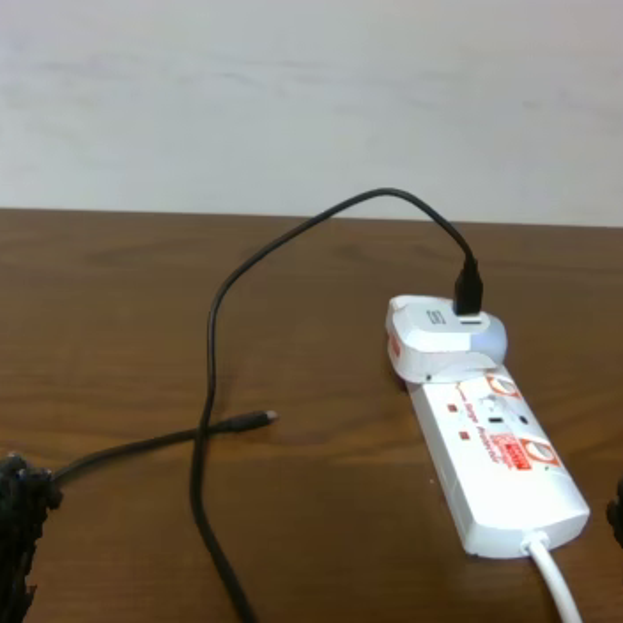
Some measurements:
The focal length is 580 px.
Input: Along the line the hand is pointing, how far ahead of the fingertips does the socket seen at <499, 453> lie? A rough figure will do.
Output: 16 centimeters
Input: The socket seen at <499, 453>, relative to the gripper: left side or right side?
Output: Right
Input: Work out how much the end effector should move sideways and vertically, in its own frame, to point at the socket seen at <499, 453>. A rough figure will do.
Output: Right by 9 centimeters, then down by 12 centimeters
